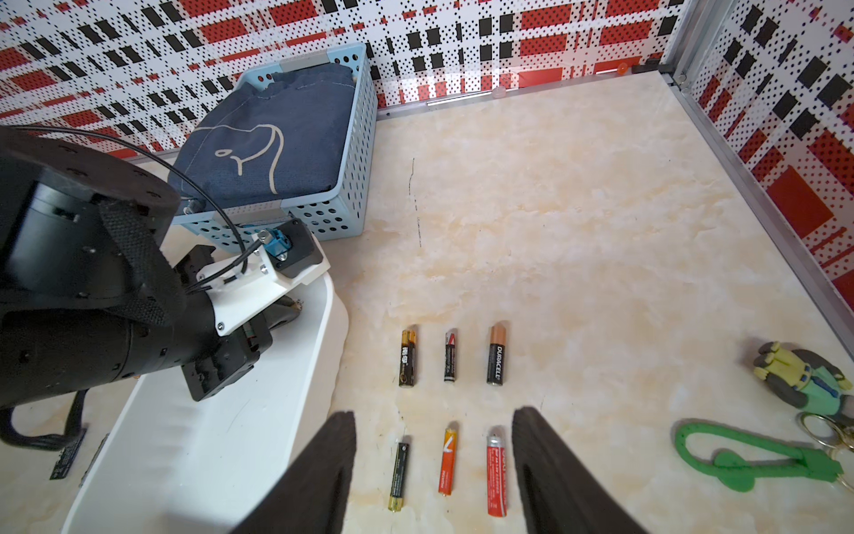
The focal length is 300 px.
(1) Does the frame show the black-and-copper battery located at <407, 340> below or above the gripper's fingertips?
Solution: The black-and-copper battery located at <407, 340> appears above the gripper's fingertips in the frame.
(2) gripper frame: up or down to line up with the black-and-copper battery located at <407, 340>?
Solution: Move the gripper down.
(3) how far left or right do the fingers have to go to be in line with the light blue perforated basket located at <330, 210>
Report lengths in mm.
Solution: 115 millimeters to the left, approximately.
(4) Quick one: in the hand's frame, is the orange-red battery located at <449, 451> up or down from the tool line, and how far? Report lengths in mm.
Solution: It's 150 millimeters down.
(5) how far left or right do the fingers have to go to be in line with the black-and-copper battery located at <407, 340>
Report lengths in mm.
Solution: 24 millimeters to the left, approximately.
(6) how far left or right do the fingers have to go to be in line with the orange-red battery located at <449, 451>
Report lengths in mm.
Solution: 14 millimeters to the right, approximately.
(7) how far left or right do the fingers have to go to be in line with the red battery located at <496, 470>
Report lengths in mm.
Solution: 51 millimeters to the right, approximately.
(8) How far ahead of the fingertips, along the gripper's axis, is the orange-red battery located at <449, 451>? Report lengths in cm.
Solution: It's 9.2 centimeters.
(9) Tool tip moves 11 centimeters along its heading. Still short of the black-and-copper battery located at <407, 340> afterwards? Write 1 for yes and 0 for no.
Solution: 1
